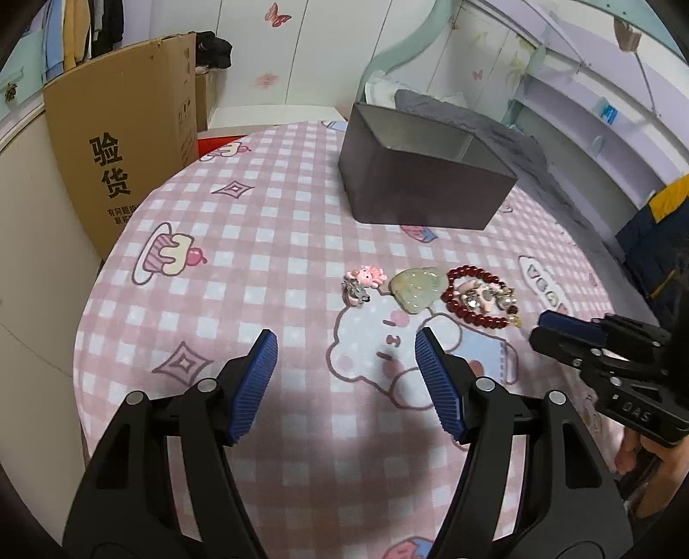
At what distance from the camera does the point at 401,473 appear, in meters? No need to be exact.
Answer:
0.10
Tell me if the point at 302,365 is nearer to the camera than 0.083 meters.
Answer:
No.
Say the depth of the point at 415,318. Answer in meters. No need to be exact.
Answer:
0.16
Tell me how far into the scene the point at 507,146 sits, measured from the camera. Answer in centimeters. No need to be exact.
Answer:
111
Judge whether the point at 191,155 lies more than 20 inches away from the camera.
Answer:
Yes.
